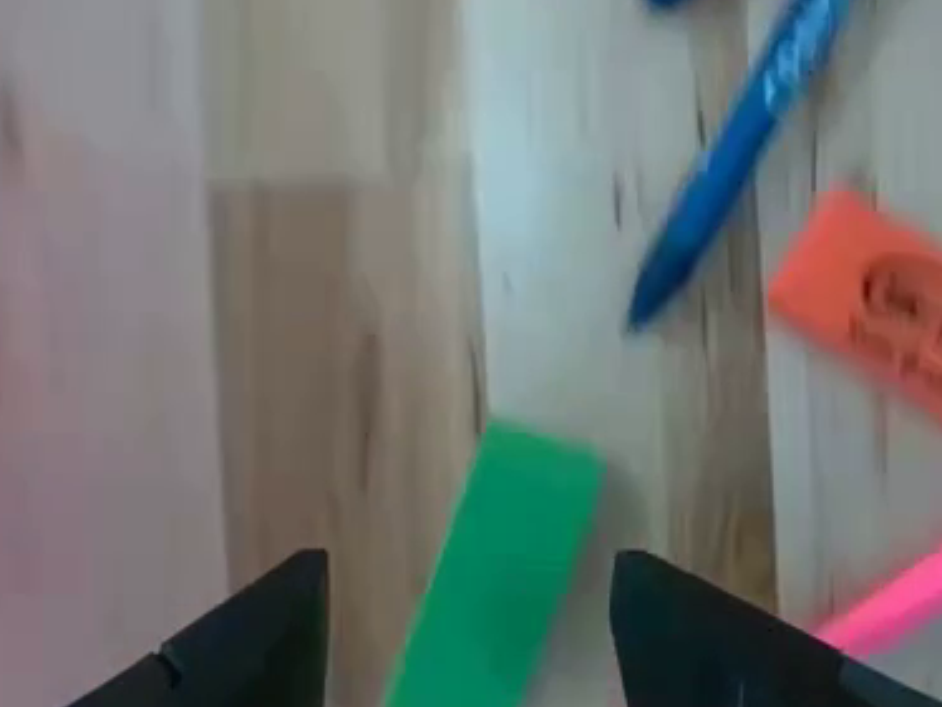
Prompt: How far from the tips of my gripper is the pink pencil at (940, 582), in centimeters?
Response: roughly 7.0cm

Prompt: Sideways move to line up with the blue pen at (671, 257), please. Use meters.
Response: right: 0.030m

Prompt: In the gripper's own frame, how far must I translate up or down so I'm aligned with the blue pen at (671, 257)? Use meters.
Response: up: 0.040m

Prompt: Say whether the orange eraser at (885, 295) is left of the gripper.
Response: no

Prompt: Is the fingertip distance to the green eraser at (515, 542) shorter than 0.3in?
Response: no

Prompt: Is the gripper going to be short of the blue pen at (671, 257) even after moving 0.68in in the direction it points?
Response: yes

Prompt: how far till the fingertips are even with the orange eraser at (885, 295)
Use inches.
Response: roughly 1.0in

